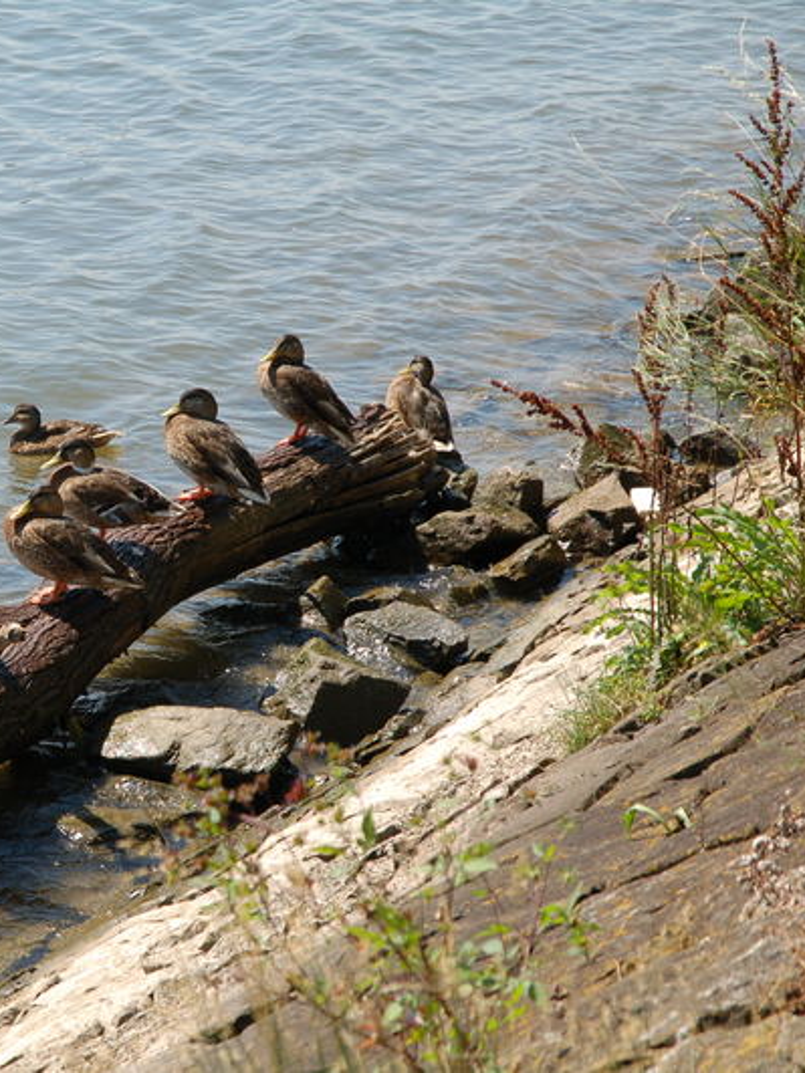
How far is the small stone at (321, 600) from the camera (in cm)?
2151.6
